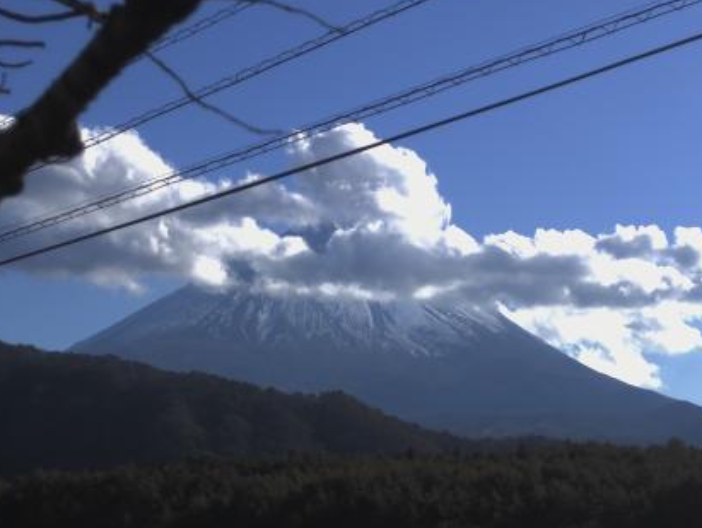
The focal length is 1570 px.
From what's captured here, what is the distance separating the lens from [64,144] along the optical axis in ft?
14.6

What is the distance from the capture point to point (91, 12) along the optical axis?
17.4 ft

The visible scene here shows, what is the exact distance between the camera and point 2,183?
176 inches

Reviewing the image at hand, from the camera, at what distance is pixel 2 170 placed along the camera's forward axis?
4.44 metres

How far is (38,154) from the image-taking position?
4.43m

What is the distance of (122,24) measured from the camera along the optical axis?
14.1ft
